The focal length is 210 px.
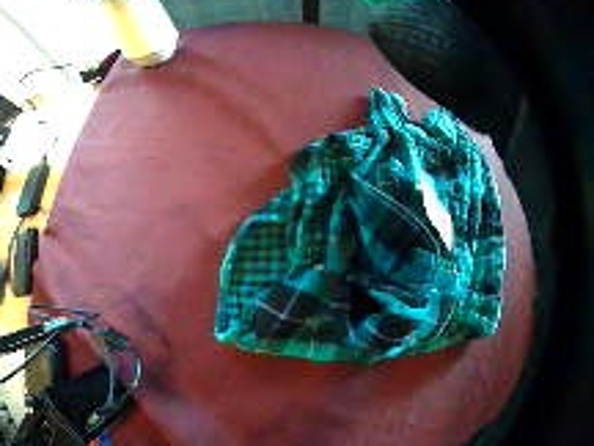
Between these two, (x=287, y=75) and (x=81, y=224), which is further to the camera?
(x=287, y=75)

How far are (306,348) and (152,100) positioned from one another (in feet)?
1.18

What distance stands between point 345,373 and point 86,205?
35.5 cm

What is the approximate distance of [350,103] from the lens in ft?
0.87

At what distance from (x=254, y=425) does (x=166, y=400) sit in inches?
3.63

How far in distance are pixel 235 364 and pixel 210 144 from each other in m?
0.23

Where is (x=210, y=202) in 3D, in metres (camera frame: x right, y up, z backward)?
(-0.084, 0.022, -0.205)

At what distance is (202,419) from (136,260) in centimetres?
18.3

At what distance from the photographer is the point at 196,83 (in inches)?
10.10

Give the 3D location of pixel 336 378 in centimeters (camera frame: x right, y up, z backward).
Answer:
(4.9, -13.4, -17.4)

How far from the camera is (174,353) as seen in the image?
15.5 centimetres

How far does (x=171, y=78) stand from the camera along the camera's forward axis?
260mm

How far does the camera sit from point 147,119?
0.23m

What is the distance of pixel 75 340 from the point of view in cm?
13.3

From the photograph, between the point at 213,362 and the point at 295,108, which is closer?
the point at 213,362

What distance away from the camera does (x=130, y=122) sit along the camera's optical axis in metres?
0.23

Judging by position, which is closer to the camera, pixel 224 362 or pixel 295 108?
pixel 224 362

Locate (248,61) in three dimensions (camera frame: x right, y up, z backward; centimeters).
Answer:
(-4.4, 23.9, -27.7)

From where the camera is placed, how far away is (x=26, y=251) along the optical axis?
0.17m

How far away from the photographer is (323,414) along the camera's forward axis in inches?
6.36

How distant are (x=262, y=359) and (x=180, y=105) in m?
0.32
